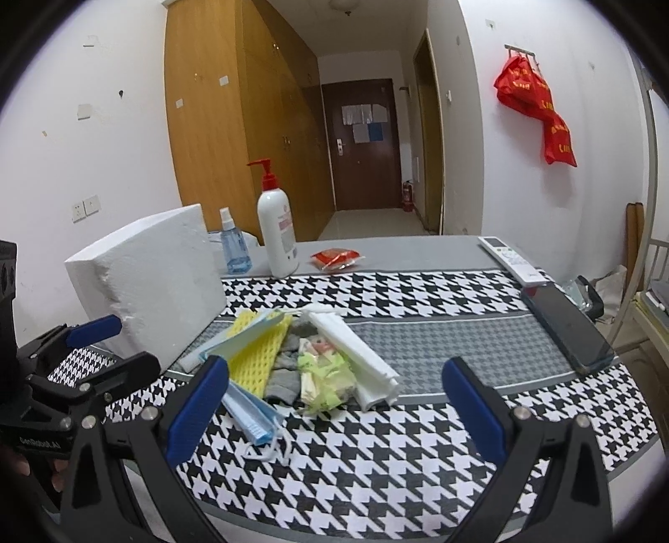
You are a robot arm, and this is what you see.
How far is the spot at pixel <315, 367> from where the picture was taken?
Maybe 0.2 m.
Is the separation between the spot at pixel <351, 268> and the camera under 0.3 m?
no
depth from camera for the spot at pixel <397, 211>
It's 3.6 m away.
Does the camera see the spot at pixel <343, 153> from a shorter distance than the spot at pixel <306, 116>?
no
Could you estimate how far the spot at pixel <376, 163> is from the camera?
It's roughly 3.4 m from the lens.
